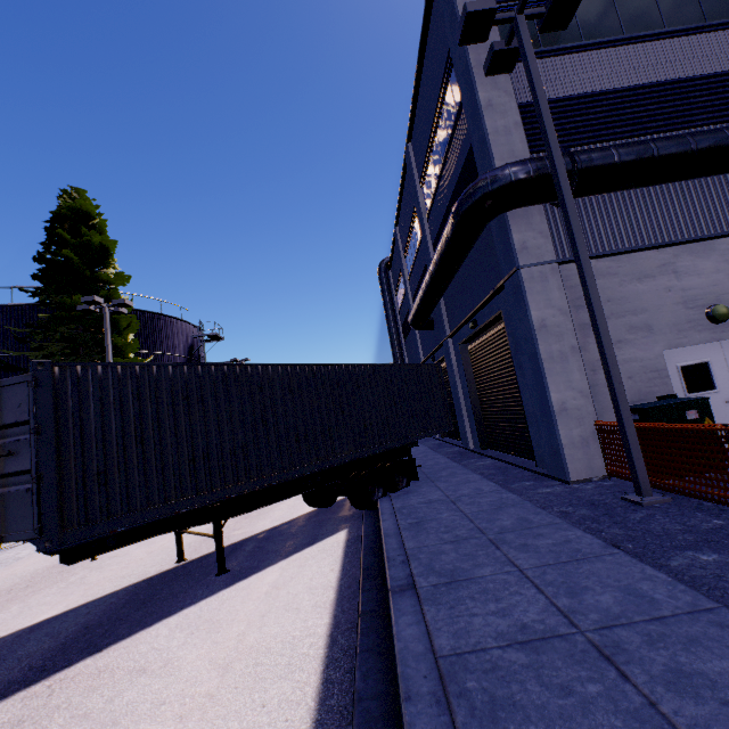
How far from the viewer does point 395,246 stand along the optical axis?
28.5 metres

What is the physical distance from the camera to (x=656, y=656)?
8.79 feet

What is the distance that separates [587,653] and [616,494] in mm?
5030

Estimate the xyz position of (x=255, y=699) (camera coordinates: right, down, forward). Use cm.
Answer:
(-99, 304, 330)

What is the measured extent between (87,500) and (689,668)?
6517 millimetres

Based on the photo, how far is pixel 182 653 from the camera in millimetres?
4250

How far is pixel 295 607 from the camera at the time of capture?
4.88 metres

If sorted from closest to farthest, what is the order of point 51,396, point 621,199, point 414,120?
point 51,396, point 621,199, point 414,120

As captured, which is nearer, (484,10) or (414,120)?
(484,10)

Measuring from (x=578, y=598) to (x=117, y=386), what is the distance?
6438 millimetres

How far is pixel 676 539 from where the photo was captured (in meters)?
4.73

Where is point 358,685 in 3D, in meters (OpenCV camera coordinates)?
(-0.05, 2.79, 3.17)

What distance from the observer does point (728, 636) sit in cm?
276

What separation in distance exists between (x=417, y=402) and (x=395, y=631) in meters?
8.32

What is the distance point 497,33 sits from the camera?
9.63 meters

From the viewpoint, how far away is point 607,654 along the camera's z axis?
9.12 ft

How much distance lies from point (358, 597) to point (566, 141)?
11.3 metres

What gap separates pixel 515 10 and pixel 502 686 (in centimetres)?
1112

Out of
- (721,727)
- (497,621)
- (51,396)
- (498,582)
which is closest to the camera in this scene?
(721,727)

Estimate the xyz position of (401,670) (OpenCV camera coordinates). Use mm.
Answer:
(299, 2473, 2947)

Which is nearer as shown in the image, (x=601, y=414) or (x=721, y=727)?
(x=721, y=727)

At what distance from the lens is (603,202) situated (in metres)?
9.17

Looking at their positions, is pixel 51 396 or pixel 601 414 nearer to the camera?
pixel 51 396
